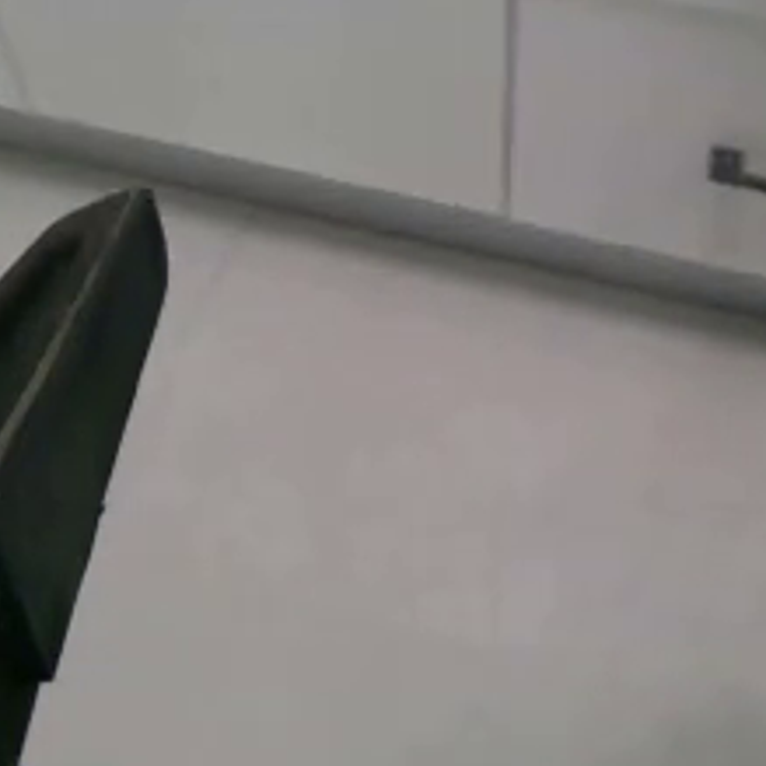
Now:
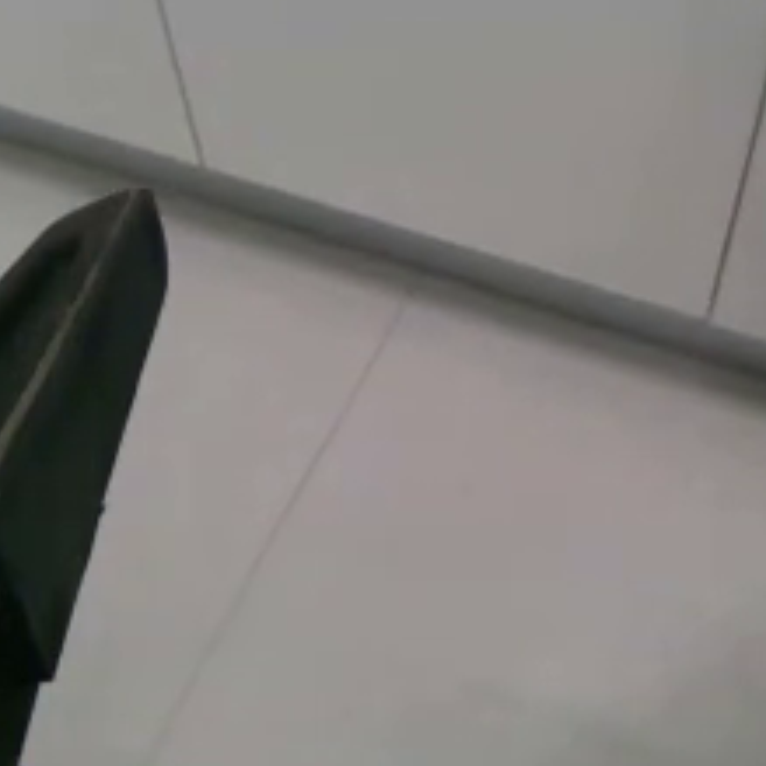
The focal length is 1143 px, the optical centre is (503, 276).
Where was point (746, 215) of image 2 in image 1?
[514, 105]
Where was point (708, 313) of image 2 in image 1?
[504, 208]
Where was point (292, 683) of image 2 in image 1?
[128, 572]
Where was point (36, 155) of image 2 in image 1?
out of view
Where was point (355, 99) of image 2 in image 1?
[155, 29]
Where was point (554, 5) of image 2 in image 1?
out of view
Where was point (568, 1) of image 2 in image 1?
out of view
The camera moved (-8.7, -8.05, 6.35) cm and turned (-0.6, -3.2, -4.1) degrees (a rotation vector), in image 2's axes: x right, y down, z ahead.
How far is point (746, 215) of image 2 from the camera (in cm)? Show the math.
In image 1: (514, 105)
Lens distortion: small
Corrected for the turn = (514, 105) rotated by (0.6, 3.2, 4.1) degrees = (591, 96)
Disparity in x = 591 - 746 = -155 px
Pixels from centre = 591 - 503 = 88 px
Depth = (focal length * move right - pixels from centre * move ahead) / disparity = (1143 * (-8.7) - 88 * 6.35) / (-155) = (-9944.1 - 558.8) / (-155) = -10502.9 / (-155) = 67.8 cm
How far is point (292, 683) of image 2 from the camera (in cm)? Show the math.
In image 1: (128, 572)
Lens distortion: small
Corrected for the turn = (128, 572) rotated by (0.6, 3.2, 4.1) degrees = (179, 530)
Disparity in y = 530 - 683 = -153 px
Pixels from centre = 530 - 276 = 254 px
Depth = (focal length * move down - pixels from centre * move ahead) / disparity = (1143 * (-8.05) - 254 * 6.35) / (-153) = (-9201.15 - 1612.9) / (-153) = -10814.05 / (-153) = 70.7 cm
